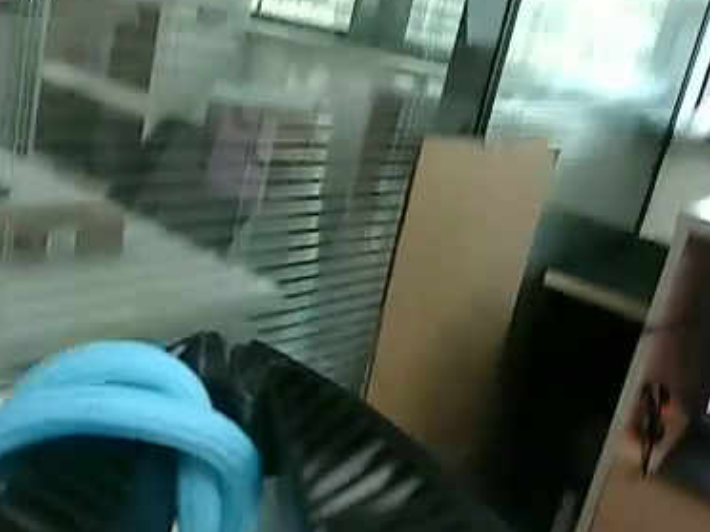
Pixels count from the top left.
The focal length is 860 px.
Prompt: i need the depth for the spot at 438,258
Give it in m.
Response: 1.27

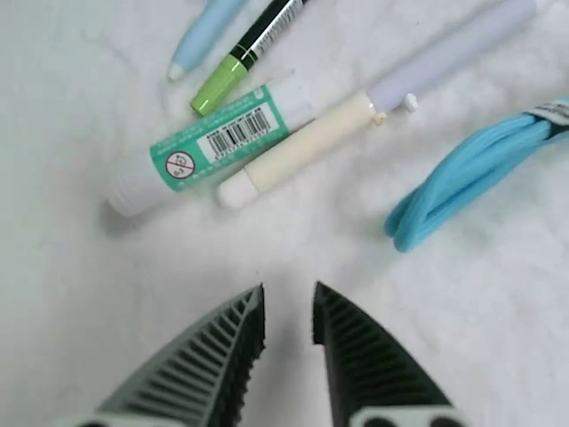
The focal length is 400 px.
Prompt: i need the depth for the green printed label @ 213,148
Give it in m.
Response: 0.14

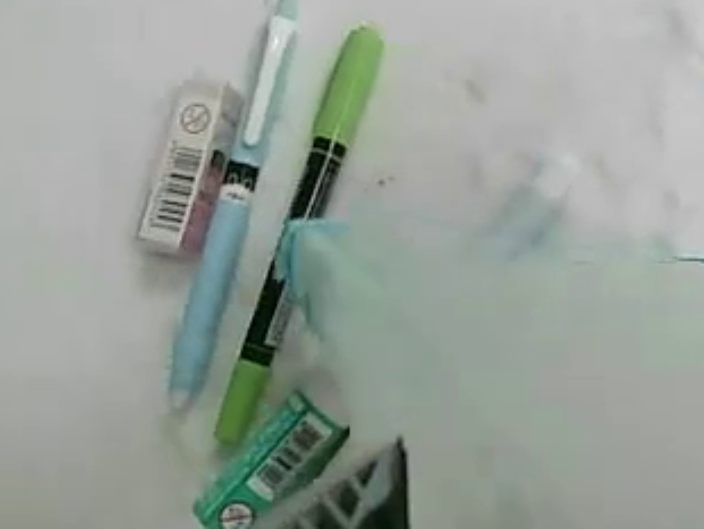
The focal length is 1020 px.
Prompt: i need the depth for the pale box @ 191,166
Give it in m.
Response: 0.34

